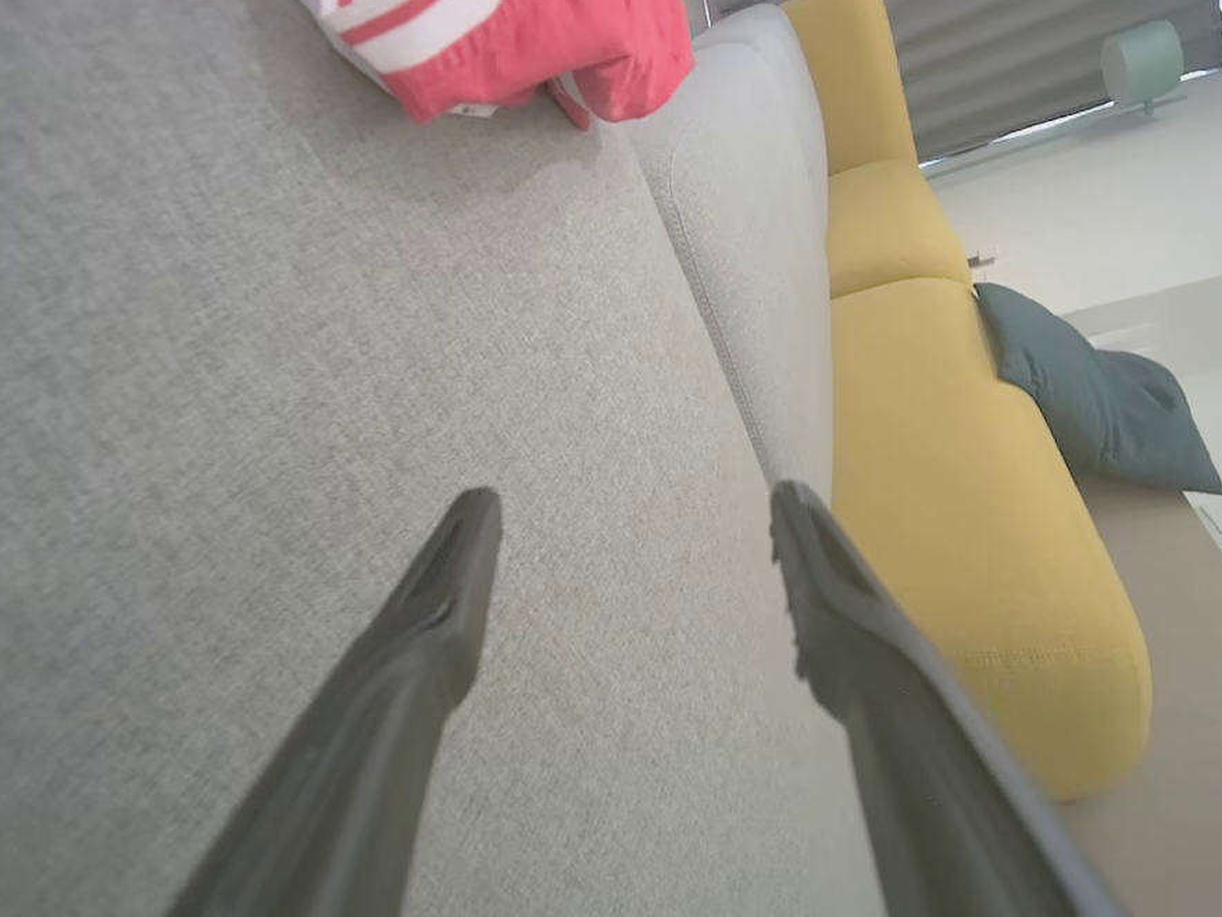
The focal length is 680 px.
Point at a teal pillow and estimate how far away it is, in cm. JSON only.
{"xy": [1089, 396], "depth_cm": 119.2}
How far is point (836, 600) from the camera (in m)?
0.081
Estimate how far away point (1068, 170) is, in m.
2.663
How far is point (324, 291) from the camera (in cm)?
15.4
